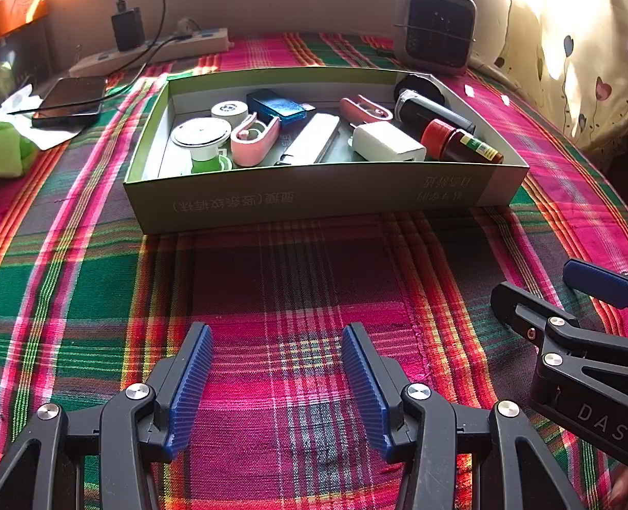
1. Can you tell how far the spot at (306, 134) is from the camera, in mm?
around 202 millimetres
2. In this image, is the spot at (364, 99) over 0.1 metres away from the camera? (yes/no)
yes
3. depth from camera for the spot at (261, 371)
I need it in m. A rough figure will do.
around 0.12 metres
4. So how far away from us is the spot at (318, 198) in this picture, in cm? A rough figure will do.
around 16 centimetres
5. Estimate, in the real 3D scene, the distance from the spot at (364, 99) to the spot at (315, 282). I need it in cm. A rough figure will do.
around 17 centimetres
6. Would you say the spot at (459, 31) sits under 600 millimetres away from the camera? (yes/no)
yes
